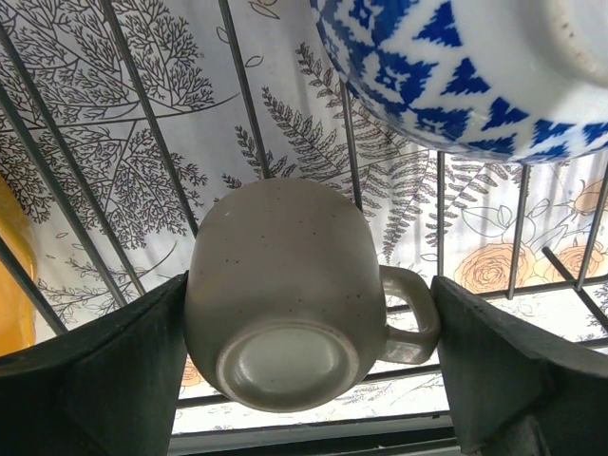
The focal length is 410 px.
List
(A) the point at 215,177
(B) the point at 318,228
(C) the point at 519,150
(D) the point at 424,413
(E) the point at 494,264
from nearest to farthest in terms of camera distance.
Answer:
(C) the point at 519,150, (B) the point at 318,228, (A) the point at 215,177, (E) the point at 494,264, (D) the point at 424,413

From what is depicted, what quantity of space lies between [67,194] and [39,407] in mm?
127

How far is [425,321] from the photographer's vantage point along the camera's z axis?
126 millimetres

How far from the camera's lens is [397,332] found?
0.397 feet

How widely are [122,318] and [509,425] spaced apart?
90mm

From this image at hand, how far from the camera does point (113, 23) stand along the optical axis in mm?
135

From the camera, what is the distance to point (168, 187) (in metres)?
0.17

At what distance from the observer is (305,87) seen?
0.487 ft

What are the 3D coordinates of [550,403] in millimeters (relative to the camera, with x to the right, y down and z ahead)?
(43, 30, 68)

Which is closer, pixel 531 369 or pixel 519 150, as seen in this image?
pixel 531 369

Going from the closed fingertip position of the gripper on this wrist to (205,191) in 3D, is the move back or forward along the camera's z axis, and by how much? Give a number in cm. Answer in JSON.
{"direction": "forward", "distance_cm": 2.1}

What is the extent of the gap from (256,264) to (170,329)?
33mm

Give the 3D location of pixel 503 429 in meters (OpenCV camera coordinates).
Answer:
(0.043, 0.044, 0.086)

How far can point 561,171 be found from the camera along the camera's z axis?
0.17 meters

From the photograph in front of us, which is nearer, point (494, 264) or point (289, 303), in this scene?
point (289, 303)

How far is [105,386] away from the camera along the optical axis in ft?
0.27

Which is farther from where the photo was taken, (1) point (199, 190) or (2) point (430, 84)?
(1) point (199, 190)

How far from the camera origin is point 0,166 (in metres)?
0.16

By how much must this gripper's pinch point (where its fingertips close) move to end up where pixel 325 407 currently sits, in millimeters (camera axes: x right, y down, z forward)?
(10, 93, 106)

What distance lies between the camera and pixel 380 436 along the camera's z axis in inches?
11.00

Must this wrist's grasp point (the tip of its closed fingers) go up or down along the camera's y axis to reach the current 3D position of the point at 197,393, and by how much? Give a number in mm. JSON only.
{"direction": "down", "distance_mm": 78}

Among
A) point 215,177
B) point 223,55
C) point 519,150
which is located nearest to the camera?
point 519,150

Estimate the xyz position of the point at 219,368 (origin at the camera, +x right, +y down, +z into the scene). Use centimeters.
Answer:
(-2.2, 3.7, 10.7)

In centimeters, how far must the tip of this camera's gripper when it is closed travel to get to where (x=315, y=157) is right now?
5.0

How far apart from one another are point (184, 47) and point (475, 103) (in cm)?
10.1

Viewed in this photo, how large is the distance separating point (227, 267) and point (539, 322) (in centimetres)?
19.1

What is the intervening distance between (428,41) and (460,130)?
2.3 centimetres
